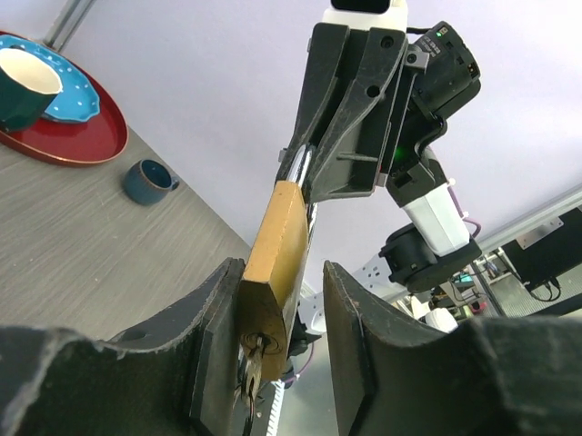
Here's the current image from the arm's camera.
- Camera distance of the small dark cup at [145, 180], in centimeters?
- 68.0 centimeters
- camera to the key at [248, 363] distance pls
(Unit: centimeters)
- 14.9 centimeters
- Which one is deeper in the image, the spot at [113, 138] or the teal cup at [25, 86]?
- the spot at [113, 138]
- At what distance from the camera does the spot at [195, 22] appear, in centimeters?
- 75.2 centimeters
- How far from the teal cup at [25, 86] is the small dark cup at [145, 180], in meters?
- 0.232 meters
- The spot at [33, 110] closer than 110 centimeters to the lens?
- yes
